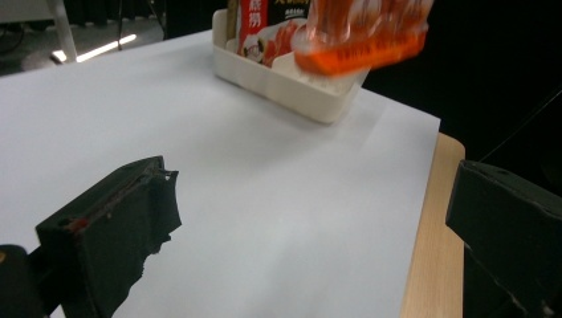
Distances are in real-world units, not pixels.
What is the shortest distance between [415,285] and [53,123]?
0.39 metres

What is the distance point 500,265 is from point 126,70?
47.7 centimetres

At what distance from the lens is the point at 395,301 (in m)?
0.23

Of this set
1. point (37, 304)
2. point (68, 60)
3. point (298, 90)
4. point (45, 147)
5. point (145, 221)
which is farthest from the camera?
point (68, 60)

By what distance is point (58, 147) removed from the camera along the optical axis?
0.28 m

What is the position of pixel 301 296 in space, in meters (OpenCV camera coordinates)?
(0.015, 0.103, 0.216)

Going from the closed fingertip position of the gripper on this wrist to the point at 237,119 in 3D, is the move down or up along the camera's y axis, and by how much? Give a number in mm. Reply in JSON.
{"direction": "up", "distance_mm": 60}

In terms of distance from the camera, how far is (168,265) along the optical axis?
8.38 inches

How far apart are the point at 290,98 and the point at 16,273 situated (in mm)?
383

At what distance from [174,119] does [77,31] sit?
220.2cm

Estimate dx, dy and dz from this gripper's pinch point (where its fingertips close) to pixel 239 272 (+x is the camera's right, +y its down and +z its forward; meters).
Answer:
(-0.042, 0.079, 0.107)

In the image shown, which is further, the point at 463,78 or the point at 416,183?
the point at 463,78

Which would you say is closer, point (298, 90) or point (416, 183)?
point (416, 183)

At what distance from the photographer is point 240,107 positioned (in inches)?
15.92

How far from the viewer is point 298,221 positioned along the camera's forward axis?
0.27 meters

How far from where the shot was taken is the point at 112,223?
62 millimetres

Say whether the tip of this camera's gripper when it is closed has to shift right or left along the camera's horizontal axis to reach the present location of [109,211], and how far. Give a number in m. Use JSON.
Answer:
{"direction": "left", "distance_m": 0.046}

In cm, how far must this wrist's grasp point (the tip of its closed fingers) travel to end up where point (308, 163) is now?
22.8

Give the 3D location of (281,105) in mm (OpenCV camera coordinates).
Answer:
(1, -81, 434)

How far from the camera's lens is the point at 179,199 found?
26.1 centimetres

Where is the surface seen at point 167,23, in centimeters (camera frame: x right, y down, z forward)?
(-55.3, -66.4, 139.5)

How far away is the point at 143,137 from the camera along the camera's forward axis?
31.7cm

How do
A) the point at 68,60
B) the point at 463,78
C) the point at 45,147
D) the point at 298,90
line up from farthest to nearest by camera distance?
the point at 68,60
the point at 463,78
the point at 298,90
the point at 45,147

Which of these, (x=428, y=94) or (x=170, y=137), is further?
(x=428, y=94)

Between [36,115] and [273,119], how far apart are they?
0.884ft

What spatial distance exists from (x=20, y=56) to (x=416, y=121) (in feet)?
6.66

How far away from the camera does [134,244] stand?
0.07 m
